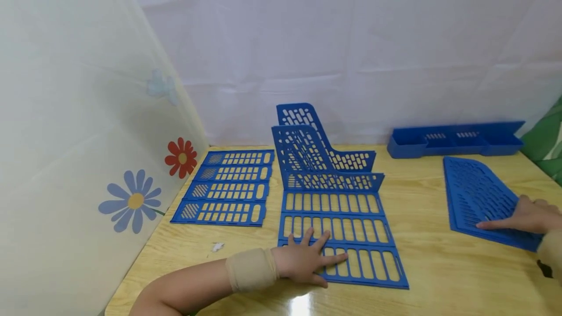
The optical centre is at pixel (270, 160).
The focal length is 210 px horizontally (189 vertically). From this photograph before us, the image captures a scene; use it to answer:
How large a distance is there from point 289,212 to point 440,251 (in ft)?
1.052

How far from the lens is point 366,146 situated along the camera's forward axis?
0.692 metres

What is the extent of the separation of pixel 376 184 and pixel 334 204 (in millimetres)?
120

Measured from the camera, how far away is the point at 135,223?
1.665 feet

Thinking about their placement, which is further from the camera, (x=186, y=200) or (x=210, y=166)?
(x=210, y=166)

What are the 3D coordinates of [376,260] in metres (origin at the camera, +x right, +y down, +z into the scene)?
(0.217, 0.228, 0.423)

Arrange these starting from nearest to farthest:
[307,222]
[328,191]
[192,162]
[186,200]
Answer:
1. [307,222]
2. [328,191]
3. [186,200]
4. [192,162]

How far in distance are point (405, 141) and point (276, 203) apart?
16.34 inches

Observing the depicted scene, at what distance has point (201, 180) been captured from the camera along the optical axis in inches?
27.04

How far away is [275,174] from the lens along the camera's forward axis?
2.171ft

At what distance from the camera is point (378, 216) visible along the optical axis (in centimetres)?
49.4

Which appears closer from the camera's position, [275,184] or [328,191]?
[328,191]

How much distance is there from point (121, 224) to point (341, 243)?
0.500 m

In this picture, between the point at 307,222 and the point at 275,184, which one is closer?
the point at 307,222

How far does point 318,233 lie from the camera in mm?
484

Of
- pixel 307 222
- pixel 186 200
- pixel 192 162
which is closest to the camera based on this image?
pixel 307 222

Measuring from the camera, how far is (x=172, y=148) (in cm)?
64.5

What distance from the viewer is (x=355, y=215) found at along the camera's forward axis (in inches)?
19.79

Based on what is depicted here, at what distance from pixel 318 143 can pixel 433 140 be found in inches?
15.07

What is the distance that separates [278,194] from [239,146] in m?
0.292

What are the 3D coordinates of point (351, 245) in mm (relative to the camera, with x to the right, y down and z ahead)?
(178, 209, 453)

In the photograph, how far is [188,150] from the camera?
71.2cm

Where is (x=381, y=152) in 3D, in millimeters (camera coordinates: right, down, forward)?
(356, -24, 663)
